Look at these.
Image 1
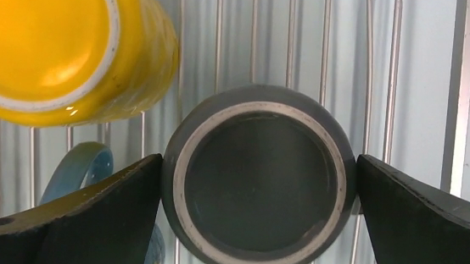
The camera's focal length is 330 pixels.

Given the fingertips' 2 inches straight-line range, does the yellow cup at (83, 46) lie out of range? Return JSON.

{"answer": true}

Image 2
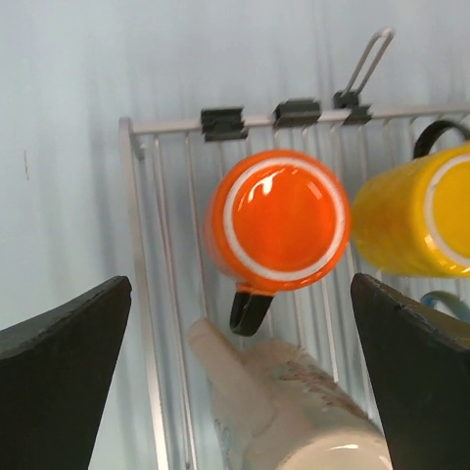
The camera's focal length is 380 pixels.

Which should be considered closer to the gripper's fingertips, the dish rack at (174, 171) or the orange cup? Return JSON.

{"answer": "orange cup"}

